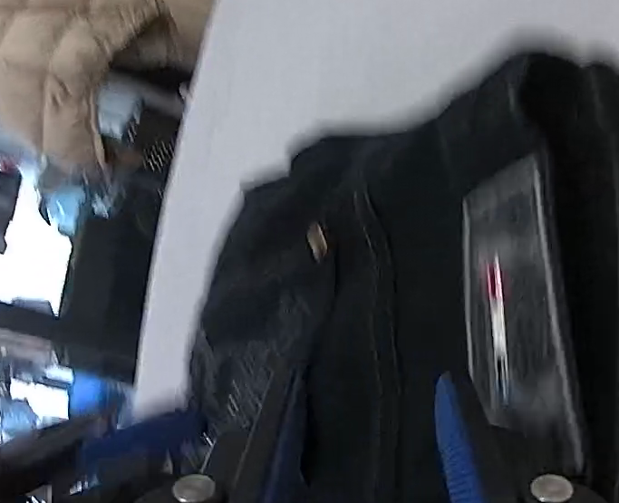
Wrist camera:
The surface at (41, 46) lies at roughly 1.29 m from the camera.
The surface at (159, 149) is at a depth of 1.93 m.
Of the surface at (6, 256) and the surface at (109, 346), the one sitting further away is the surface at (6, 256).
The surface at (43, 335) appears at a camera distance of 1.44 m.
